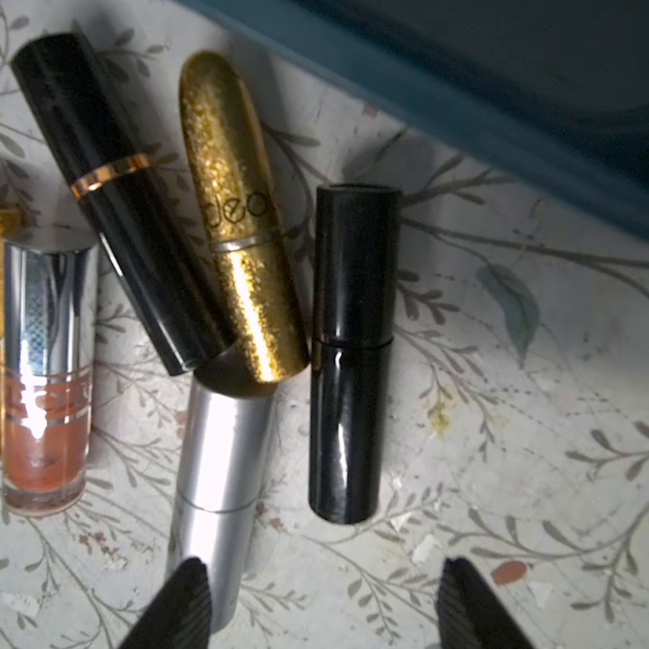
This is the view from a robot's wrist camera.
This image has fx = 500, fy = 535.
Operator: An arm moving in from the image's right side grabs the first object it reaches horizontally. Which is it, the slim gold tube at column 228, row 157 or the lipstick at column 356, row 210? Answer in JSON.
Robot: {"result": "the lipstick"}
Operator: To slide the lipstick horizontally in the image until it touches the slim gold tube, which way does the lipstick move, left or right? Answer in JSON.
Robot: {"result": "left"}
